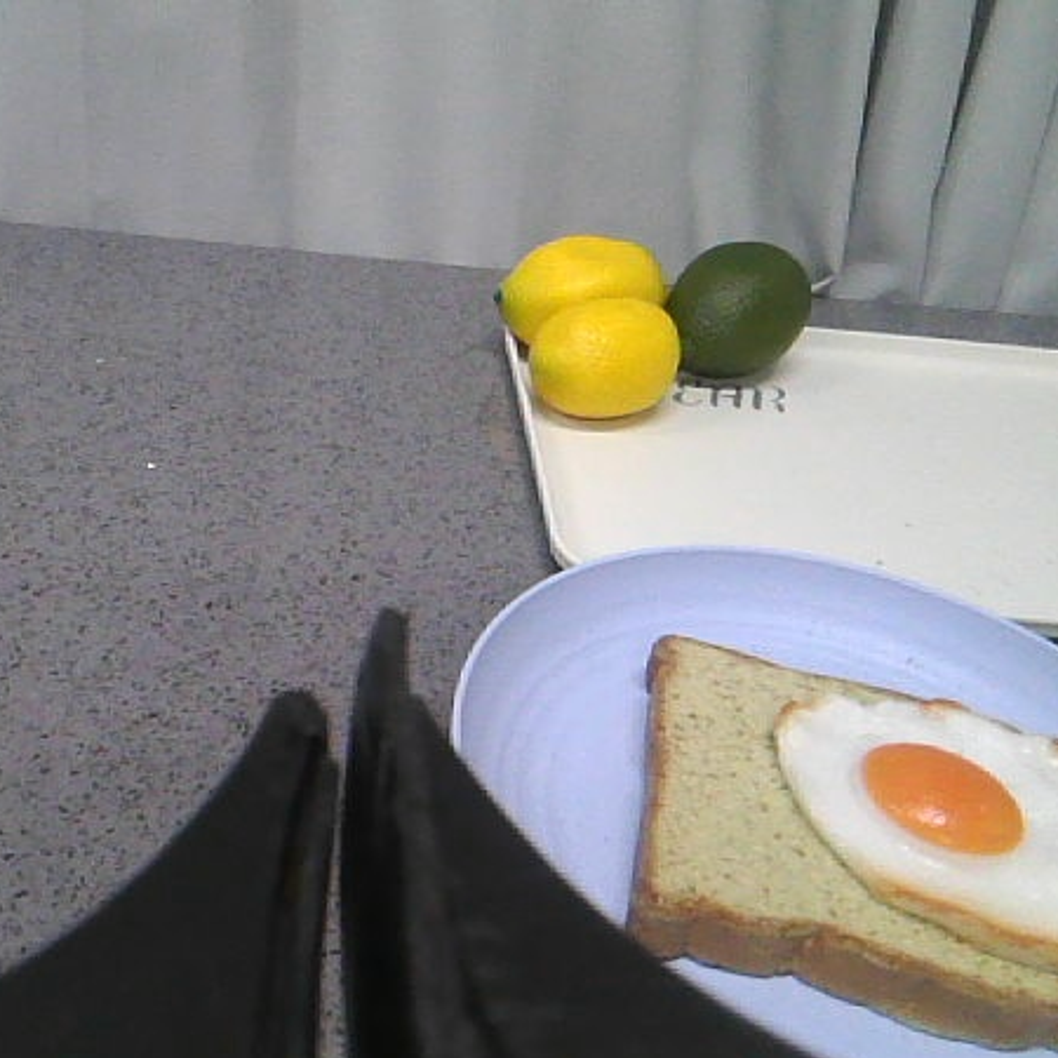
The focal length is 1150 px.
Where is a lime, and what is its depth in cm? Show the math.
Pixel: (739, 304)
Edges: (724, 246), (758, 368)
Span in pixels = √((758 - 724)² + (368 - 246)²) = 127 px
Real span ≈ 6.4 cm
Distance from the camera = focal length × real span / span in pixels = 1150 × 6.4 / 127 = 58.0 cm
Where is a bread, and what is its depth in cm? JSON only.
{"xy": [739, 887], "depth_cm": 29.3}
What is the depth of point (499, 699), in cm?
35.5
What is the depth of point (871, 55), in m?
0.650
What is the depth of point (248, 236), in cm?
72.3
